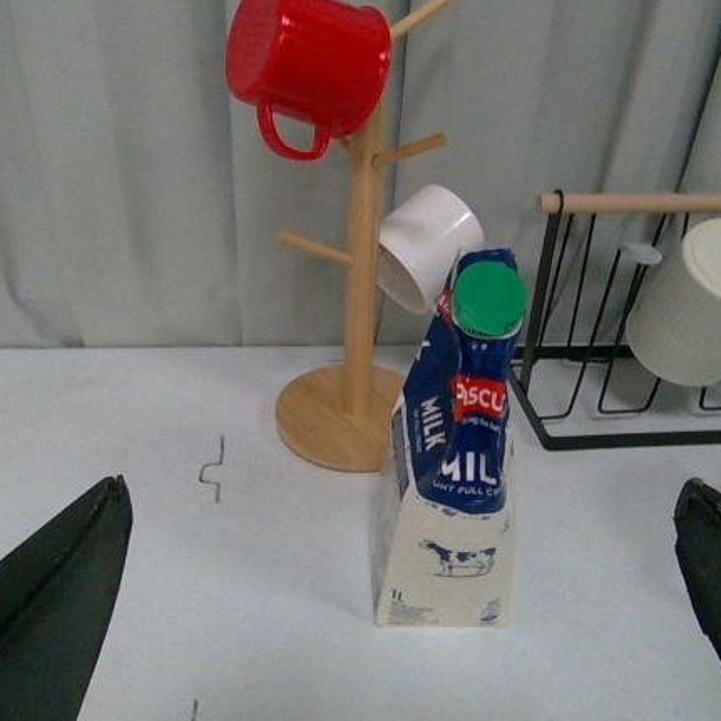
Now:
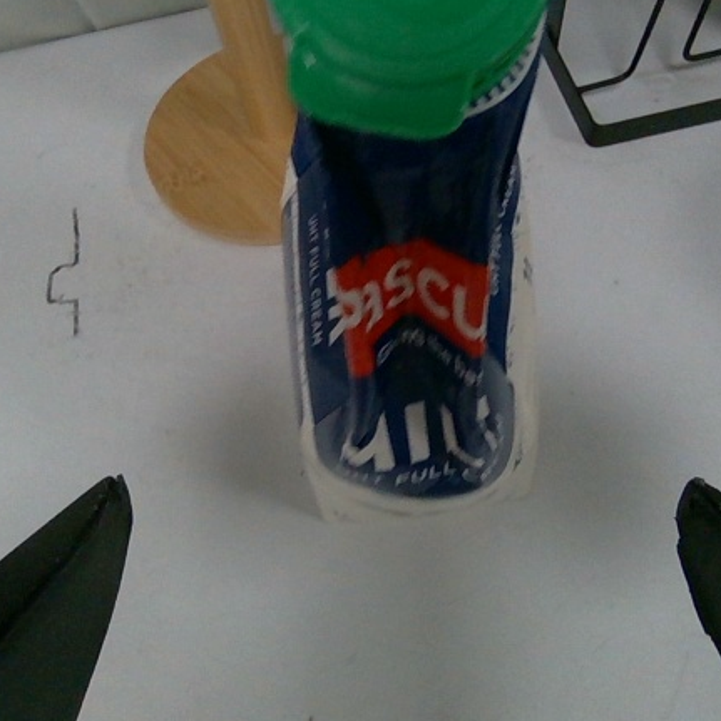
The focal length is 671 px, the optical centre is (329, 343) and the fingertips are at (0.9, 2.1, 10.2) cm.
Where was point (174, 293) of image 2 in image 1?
[285, 488]
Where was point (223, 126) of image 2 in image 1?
[326, 404]
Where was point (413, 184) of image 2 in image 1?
[483, 356]
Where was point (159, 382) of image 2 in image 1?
[271, 534]
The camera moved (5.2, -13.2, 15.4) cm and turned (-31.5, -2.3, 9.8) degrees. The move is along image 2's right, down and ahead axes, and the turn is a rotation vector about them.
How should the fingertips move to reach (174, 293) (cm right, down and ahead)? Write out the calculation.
Same point in image 1: (285, 488)
Lens distortion: small
Without the rotation = (285, 488) rotated by (31.5, 2.3, -9.8) degrees = (305, 113)
Shift in y = 113 − 293 = -180 px
Pixels from centre = 113 − 343 = -230 px
Depth = (focal length × move down − pixels from centre × move ahead) ÷ shift = (671 × (-13.2) − (-230) × 15.4) ÷ (-180) = (-8857.2 − (-3542)) ÷ (-180) = -5315.2 ÷ (-180) = 29.5 cm
Right of the camera = (x − centre x) × depth ÷ focal length = (174 − 329) × 29.5 ÷ 671 = -6.8 cm
Down from the camera = (y − centre y) × depth ÷ focal length = (293 − 343) × 29.5 ÷ 671 = -2.2 cm
From the fingertips = (right, down, depth) − fingertips = (-6.8, -2.2, 29.5) − (0.9, 2.1, 10.2) = (-7.7, -4.3, 19.3) cm
Between the fingers? no
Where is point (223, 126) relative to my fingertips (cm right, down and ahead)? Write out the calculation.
Same point in image 1: (326, 404)
Lens distortion: small
Without the rotation = (326, 404) rotated by (31.5, 2.3, -9.8) degrees = (332, 10)
Shift in y = 10 − 126 = -116 px
Pixels from centre = 10 − 343 = -333 px
Depth = (focal length × move down − pixels from centre × move ahead) ÷ shift = (671 × (-13.2) − (-333) × 15.4) ÷ (-116) = (-8857.2 − (-5128.2)) ÷ (-116) = -3729 ÷ (-116) = 32.1 cm
Right of the camera = (x − centre x) × depth ÷ focal length = (223 − 329) × 32.1 ÷ 671 = -5.1 cm
Down from the camera = (y − centre y) × depth ÷ focal length = (126 − 343) × 32.1 ÷ 671 = -10.4 cm
From the fingertips = (right, down, depth) − fingertips = (-5.1, -10.4, 32.1) − (0.9, 2.1, 10.2) = (-6.0, -12.5, 21.9) cm
Between the fingers? no
